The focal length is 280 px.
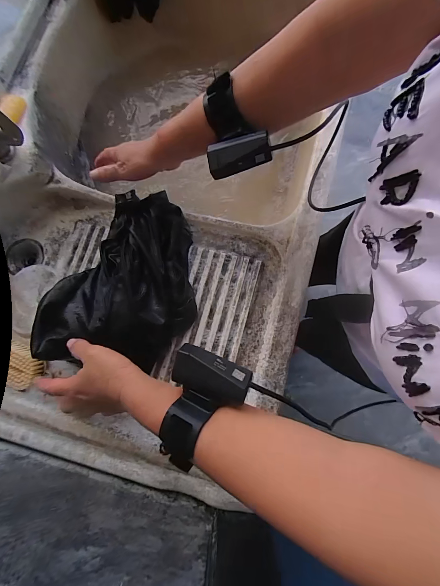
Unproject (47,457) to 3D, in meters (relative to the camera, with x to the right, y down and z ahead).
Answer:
(-0.221, 0.211, 0.360)

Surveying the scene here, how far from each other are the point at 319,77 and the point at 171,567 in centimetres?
45.8

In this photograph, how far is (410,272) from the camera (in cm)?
18.2

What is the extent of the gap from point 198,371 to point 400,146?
222 mm

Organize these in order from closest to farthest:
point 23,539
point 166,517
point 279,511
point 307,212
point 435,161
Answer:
point 435,161 → point 279,511 → point 23,539 → point 166,517 → point 307,212

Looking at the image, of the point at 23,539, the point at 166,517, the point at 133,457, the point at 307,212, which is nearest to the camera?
the point at 23,539

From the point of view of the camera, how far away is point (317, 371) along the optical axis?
46.51 inches

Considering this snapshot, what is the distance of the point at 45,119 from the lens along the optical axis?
507 millimetres

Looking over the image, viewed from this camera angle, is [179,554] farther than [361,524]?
Yes

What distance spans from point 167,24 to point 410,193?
68.8 centimetres

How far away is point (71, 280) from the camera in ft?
1.34

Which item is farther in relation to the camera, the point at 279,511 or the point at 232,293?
the point at 232,293

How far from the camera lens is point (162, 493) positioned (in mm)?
355

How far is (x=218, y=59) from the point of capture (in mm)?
621

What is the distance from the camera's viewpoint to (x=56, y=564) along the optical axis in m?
0.22

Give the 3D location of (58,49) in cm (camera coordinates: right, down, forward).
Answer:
(-31.0, -46.8, 54.0)

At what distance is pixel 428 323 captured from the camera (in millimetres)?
161

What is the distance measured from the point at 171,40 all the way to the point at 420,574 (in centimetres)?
86.5

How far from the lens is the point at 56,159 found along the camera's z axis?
1.724 ft

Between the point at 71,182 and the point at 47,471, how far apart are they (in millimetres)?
428

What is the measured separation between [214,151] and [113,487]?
16.37 inches

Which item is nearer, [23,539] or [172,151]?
[23,539]

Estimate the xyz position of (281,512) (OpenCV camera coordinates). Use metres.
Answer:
(0.042, 0.150, 0.192)
